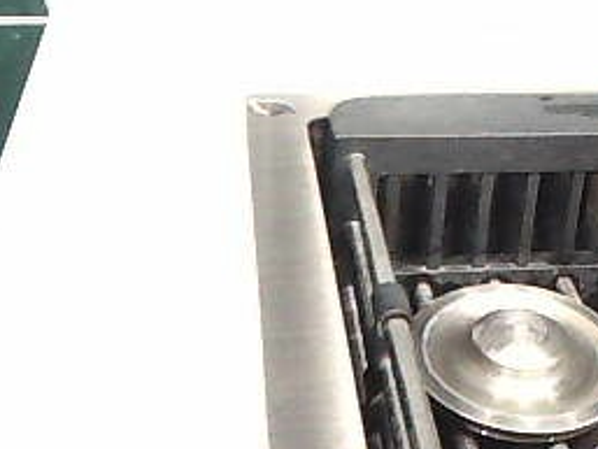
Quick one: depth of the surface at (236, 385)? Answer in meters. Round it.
approx. 0.30 m
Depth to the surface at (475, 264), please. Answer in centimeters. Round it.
approx. 46 cm
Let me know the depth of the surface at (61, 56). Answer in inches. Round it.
approx. 19 in
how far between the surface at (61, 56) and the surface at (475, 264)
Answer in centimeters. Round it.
approx. 21 cm
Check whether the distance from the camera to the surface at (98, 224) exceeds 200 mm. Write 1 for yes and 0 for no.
1
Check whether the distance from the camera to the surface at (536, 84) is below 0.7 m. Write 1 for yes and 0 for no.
1
